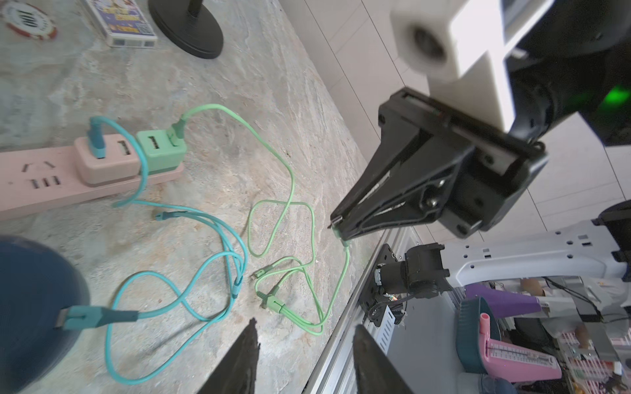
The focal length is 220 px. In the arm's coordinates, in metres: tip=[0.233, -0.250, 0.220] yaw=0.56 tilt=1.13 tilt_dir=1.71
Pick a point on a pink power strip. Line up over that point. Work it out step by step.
Pink power strip: at (53, 187)
Spot straight below the gripper: (177, 335)
Error right in the image ≈ -0.130 m
Error up in the image ≈ 0.102 m
Image right, in the arm's axes = (cos(yaw), sin(yaw)) = (cos(0.56), sin(0.56)) = (0.847, 0.531)
Image up, in the arm's axes = (-sin(yaw), cos(yaw)) = (-0.531, 0.847)
Move = error right × image right + error up × image up = -0.130 × (0.847, 0.531) + 0.102 × (-0.531, 0.847) = (-0.164, 0.017) m
Goal = tip + move = (0.233, -0.250) + (-0.164, 0.017) = (0.069, -0.233) m
Distance to move = √((-0.164)² + 0.017²) = 0.165 m
Lined up already (within 0.02 m)? 0.165 ≥ 0.02, so no
